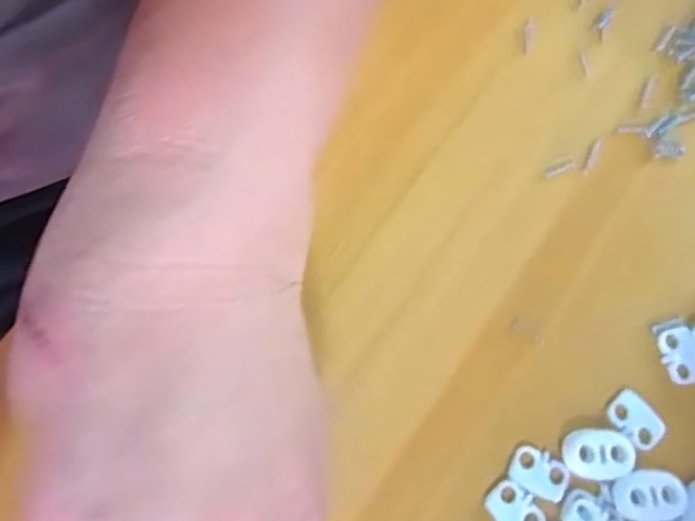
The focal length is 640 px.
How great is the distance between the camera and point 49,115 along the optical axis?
9.07 inches

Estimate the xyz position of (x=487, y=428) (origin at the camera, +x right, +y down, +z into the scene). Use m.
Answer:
(0.044, 0.053, 0.204)

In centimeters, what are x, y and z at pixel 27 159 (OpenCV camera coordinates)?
(-12.5, -3.9, 24.1)

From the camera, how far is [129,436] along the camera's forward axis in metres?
0.120

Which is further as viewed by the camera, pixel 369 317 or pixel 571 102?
pixel 571 102

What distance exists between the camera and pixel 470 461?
7.91 inches

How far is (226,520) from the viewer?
0.411 ft

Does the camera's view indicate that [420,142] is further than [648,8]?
No

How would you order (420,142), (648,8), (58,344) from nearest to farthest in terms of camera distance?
(58,344) → (420,142) → (648,8)

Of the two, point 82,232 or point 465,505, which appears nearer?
point 82,232

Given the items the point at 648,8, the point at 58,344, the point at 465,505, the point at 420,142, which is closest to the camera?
the point at 58,344

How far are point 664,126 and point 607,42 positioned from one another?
1.48 inches

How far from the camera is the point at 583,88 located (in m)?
0.237

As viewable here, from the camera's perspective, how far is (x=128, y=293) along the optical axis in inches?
4.89

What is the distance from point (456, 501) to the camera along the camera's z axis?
0.648 feet

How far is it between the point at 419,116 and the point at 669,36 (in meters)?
0.103

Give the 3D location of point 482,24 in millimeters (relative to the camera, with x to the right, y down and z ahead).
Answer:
(49, -87, 238)

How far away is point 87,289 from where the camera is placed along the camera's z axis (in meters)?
0.124

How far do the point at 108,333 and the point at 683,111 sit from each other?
0.710 ft

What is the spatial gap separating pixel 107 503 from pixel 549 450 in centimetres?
14.1

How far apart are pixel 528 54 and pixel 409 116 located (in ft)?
0.172

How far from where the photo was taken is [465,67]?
232mm
